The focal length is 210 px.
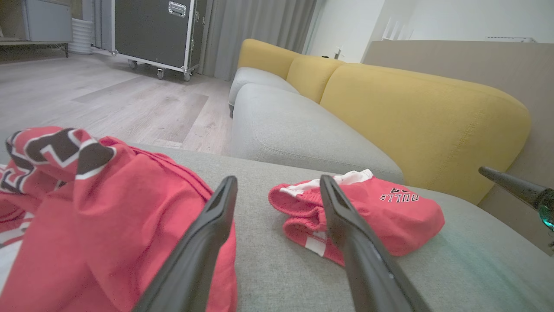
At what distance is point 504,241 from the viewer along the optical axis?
1.259ft

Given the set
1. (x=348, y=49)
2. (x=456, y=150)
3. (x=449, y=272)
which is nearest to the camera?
(x=449, y=272)

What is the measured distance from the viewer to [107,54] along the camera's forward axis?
2593 mm

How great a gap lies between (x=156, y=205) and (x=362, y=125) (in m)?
1.10

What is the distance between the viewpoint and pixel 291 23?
3.13 m

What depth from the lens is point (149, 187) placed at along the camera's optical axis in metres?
0.14

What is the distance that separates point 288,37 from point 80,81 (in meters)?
2.71

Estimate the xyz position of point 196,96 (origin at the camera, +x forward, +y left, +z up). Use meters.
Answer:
(2.019, 0.769, 0.659)

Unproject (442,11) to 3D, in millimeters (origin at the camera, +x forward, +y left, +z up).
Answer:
(1365, -1129, 1048)

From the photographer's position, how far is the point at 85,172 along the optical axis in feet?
0.37

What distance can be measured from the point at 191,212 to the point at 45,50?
3.20 meters

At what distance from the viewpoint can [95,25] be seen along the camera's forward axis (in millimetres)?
2667

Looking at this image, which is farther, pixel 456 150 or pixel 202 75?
pixel 202 75

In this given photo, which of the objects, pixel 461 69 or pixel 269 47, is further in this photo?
pixel 269 47

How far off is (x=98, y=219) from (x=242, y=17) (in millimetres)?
3596

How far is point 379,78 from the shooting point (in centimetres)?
105.8

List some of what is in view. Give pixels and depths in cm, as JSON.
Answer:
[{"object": "wheeled case", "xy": [151, 30], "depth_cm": 198.7}, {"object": "backrest", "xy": [411, 113], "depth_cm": 80.8}, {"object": "floor", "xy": [108, 99], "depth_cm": 138.3}]

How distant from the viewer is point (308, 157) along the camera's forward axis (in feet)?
1.98
